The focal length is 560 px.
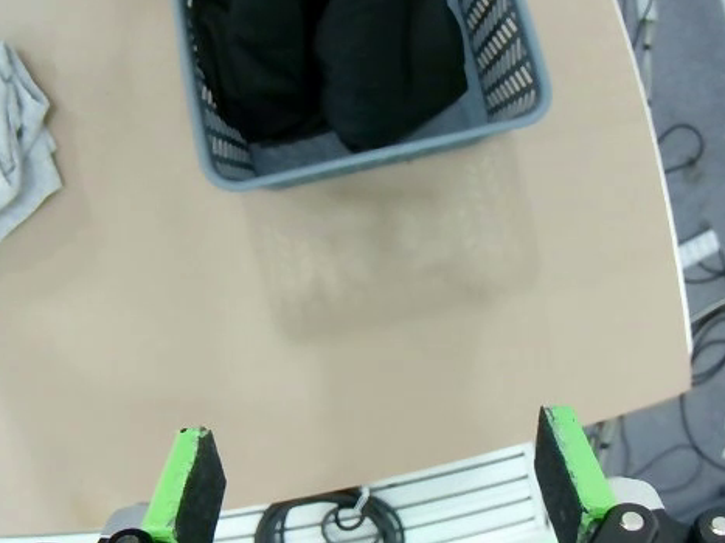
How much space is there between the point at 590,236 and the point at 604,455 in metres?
1.144

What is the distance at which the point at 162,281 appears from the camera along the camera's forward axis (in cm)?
46.5

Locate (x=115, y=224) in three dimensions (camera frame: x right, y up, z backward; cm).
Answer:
(-21.5, 4.2, -46.2)

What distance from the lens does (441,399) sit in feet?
1.542

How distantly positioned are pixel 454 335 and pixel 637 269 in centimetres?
17.6

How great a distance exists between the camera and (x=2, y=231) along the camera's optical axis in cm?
46.0

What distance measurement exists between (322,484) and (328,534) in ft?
0.598

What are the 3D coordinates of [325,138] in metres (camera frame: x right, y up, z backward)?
(-0.031, 0.108, -0.452)

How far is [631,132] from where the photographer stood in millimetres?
454

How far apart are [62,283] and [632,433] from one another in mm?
1414

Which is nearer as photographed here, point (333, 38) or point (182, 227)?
point (333, 38)

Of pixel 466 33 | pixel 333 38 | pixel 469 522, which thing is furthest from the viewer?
pixel 469 522

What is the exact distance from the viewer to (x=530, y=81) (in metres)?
0.345

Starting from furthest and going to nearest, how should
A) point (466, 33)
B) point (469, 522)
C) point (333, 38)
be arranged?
point (469, 522) > point (466, 33) > point (333, 38)

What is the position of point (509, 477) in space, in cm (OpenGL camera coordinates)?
(17.1, -24.2, -62.0)

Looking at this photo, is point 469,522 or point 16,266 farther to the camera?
point 469,522

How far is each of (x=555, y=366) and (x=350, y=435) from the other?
18.7cm

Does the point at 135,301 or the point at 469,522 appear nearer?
the point at 135,301

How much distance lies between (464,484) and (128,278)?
432 millimetres

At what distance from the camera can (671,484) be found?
1.380 meters

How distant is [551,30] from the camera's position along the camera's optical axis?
0.449 m

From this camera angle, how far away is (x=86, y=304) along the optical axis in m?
0.466

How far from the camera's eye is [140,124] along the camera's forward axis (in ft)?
1.499
